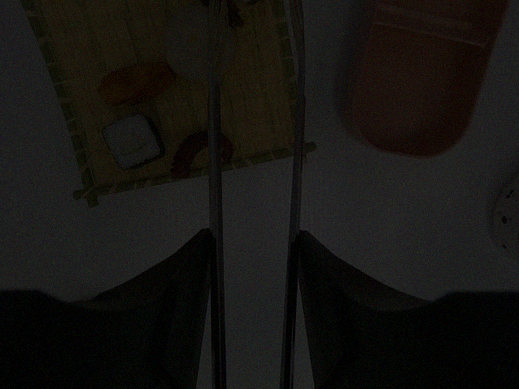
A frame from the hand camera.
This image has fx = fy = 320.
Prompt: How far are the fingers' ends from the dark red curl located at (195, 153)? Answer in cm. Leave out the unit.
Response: 16.3

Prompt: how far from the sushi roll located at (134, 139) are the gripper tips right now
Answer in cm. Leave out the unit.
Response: 17.7

